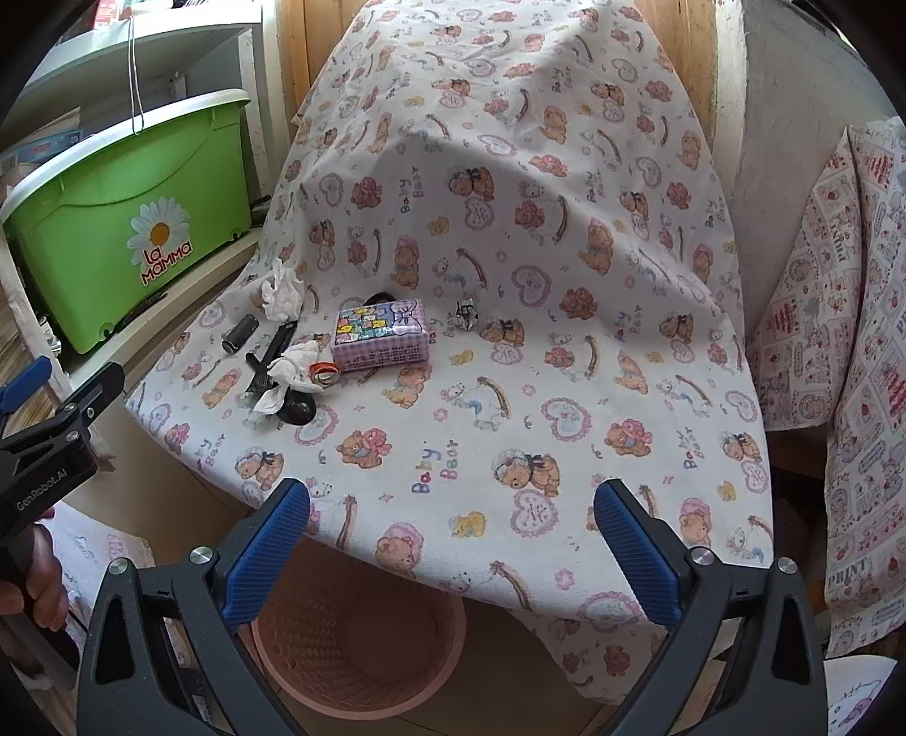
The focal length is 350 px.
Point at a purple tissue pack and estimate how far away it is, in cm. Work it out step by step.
Position in the image: (383, 334)
Endpoints: (333, 340), (426, 326)
Span in the image = √((426 - 333)² + (340 - 326)²) = 94 px
True span ≈ 6.8 cm
Depth = focal length · true span / span in the image = 350 · 6.8 / 94 = 25.3 cm
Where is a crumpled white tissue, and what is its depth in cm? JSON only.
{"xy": [282, 295], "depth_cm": 28.3}
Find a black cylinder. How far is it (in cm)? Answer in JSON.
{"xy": [239, 333], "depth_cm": 28.9}
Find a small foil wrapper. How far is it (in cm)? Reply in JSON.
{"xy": [466, 317], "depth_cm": 28.6}
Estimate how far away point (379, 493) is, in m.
0.18
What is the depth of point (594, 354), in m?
0.25
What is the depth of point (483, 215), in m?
0.26
